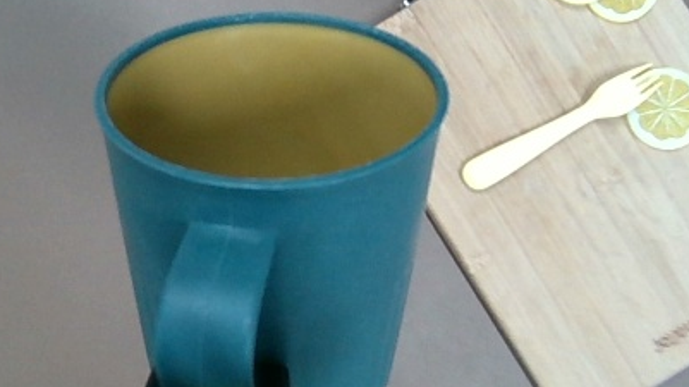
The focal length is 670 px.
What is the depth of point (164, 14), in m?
0.50
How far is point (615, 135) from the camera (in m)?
0.48
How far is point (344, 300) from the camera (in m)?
0.14
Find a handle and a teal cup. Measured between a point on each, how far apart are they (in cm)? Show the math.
Handle: pixel (208, 315), depth ≈ 11.8 cm
Teal cup: pixel (268, 136), depth ≈ 20.2 cm
Gap across the image ≈ 3.8 cm
Depth gap = 20.2 - 11.8 = 8.4 cm
Total distance = √(gap across the image² + depth gap²) = √(3.8² + 8.4²) = 9.2 cm
